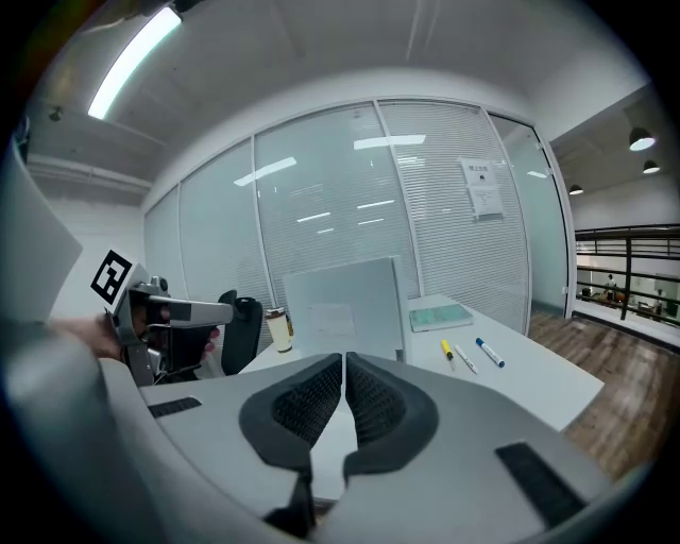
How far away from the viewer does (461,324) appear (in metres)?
0.553

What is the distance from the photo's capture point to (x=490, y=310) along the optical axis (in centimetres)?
104.2

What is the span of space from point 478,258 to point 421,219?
1.830 feet

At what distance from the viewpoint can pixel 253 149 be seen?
1.107 meters

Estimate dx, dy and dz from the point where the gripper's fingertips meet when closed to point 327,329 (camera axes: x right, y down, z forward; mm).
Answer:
(-23, 54, 190)

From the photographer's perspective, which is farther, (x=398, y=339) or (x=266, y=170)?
(x=266, y=170)

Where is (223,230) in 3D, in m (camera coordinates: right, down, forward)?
(-1.058, -0.389, 1.208)

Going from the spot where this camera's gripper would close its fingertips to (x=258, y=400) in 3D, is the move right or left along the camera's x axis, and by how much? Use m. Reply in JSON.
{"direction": "left", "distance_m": 0.028}

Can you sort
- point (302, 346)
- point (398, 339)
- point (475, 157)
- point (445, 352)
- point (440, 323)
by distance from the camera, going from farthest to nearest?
1. point (475, 157)
2. point (440, 323)
3. point (445, 352)
4. point (302, 346)
5. point (398, 339)

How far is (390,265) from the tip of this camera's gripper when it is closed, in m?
0.155

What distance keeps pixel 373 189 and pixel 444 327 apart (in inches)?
38.28

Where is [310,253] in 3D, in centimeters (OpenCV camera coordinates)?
(-23.6, -14.9, 114.8)

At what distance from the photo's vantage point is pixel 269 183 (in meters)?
1.131

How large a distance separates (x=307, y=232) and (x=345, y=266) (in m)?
0.962

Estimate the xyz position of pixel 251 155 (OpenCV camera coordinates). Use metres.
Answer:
(-0.813, -1.048, 1.120)

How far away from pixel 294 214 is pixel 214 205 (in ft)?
2.854

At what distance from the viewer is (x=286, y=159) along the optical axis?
109.9cm

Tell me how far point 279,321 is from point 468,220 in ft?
4.600

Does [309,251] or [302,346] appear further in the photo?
[309,251]

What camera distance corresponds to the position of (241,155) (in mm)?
1134

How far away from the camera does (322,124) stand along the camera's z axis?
3.418ft

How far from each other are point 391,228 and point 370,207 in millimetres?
211

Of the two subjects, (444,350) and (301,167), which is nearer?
(444,350)

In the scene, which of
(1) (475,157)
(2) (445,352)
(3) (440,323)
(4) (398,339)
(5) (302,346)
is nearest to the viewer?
(4) (398,339)

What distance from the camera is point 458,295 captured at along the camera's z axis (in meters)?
1.063

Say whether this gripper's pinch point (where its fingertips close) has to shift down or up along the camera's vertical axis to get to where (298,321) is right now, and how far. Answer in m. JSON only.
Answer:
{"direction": "down", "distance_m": 0.051}

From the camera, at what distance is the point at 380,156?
1.028m
